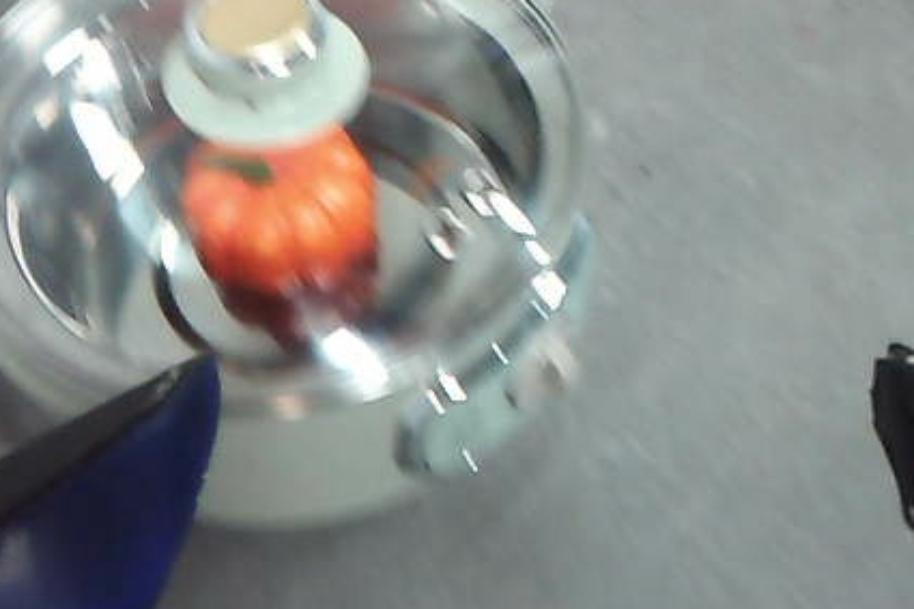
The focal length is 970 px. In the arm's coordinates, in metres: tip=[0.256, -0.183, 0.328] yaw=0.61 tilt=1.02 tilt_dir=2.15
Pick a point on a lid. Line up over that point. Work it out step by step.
Lid: pixel (452, 100)
Going straight down, the gripper lands: below the image
Gap right in the image ≈ -0.038 m
Gap up in the image ≈ 0.260 m
Image right, in the arm's axes = (cos(yaw), sin(yaw)) = (cos(0.61), sin(0.61)) = (0.820, 0.573)
Image up, in the arm's axes = (-sin(yaw), cos(yaw)) = (-0.573, 0.820)
Move = gap right * image right + gap up * image up = -0.038 * (0.820, 0.573) + 0.260 * (-0.573, 0.820) = (-0.180, 0.191) m
New position = tip + move = (0.256, -0.183) + (-0.180, 0.191) = (0.076, 0.008) m
Distance to move = sqrt((-0.180)^2 + 0.191^2) = 0.262 m
Lined up to begin with (within 0.02 m)? 0.262 >= 0.02, so no
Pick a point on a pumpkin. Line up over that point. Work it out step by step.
Pumpkin: pixel (280, 209)
Going straight down, the gripper lands: below the image
Gap right in the image ≈ -0.100 m
Gap up in the image ≈ 0.174 m
Image right, in the arm's axes = (cos(yaw), sin(yaw)) = (cos(0.61), sin(0.61)) = (0.820, 0.573)
Image up, in the arm's axes = (-sin(yaw), cos(yaw)) = (-0.573, 0.820)
Move = gap right * image right + gap up * image up = -0.100 * (0.820, 0.573) + 0.174 * (-0.573, 0.820) = (-0.182, 0.085) m
New position = tip + move = (0.256, -0.183) + (-0.182, 0.085) = (0.074, -0.098) m
Distance to move = sqrt((-0.182)^2 + 0.085^2) = 0.201 m
Lined up to begin with (within 0.02 m)? 0.201 >= 0.02, so no
